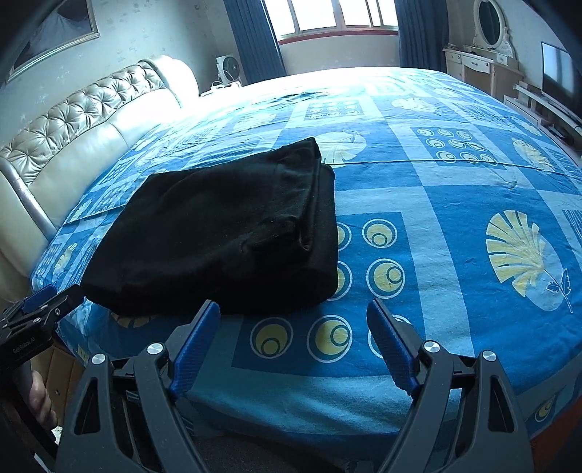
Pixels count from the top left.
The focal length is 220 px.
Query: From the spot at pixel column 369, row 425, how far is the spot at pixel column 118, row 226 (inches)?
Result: 13.8 inches
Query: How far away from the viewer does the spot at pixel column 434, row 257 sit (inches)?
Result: 6.9 inches
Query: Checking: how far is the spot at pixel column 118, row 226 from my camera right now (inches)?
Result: 9.3 inches
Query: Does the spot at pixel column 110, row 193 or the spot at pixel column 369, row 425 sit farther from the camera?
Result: the spot at pixel column 110, row 193
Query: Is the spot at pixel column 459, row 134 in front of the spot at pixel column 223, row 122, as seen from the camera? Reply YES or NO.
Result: YES
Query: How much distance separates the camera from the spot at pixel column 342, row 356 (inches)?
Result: 5.6 inches
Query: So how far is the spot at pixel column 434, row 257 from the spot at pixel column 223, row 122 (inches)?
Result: 28.7 inches
